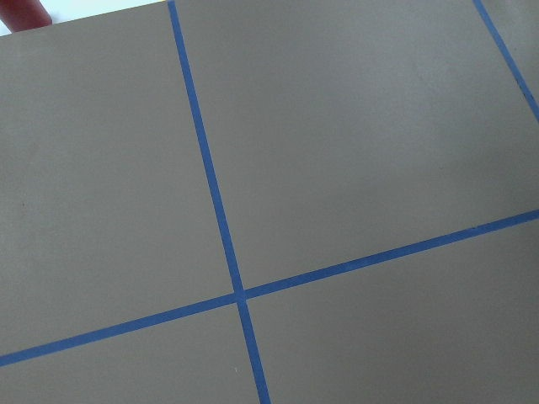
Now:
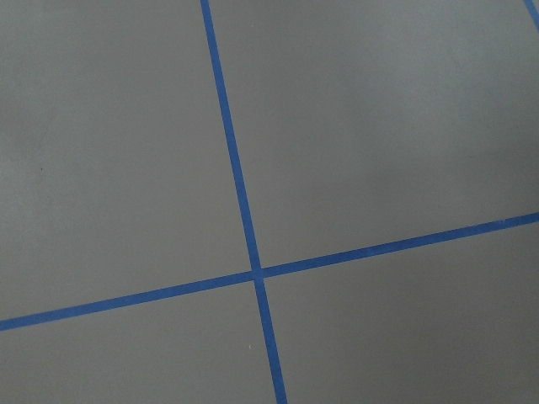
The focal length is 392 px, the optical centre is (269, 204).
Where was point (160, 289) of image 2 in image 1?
[144, 317]
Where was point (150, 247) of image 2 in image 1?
[133, 276]
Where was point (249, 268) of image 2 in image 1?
[231, 291]
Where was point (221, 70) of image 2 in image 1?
[195, 99]
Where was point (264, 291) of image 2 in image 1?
[247, 313]
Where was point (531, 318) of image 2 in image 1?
[510, 322]
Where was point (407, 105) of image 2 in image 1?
[376, 122]
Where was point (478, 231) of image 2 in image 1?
[453, 239]
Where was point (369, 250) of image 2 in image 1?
[348, 265]
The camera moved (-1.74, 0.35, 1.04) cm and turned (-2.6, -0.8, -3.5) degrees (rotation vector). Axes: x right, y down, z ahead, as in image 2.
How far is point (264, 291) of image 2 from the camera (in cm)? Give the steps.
In image 1: (247, 313)
Lens distortion: small
With the camera's turn undone = (247, 313) rotated by (2.6, 0.8, 3.5) degrees = (247, 293)
Parallax in x = 247 - 264 = -17 px
Pixels from centre = 247 - 269 = -22 px
Depth = (focal length · move right - pixels from centre · move ahead) / parallax = (392 · (-1.74) - (-22) · 1.04) / (-17) = (-682.08 - (-22.88)) / (-17) = -659.2 / (-17) = 38.8 cm
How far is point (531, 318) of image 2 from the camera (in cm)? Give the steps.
In image 1: (510, 322)
Lens distortion: small
With the camera's turn undone = (510, 322) rotated by (2.6, 0.8, 3.5) degrees = (507, 318)
Parallax in x = 507 - 531 = -24 px
Pixels from centre = 507 - 269 = 238 px
Depth = (focal length · move right - pixels from centre · move ahead) / parallax = (392 · (-1.74) - 238 · 1.04) / (-24) = (-682.08 - 247.52) / (-24) = -929.6 / (-24) = 38.7 cm
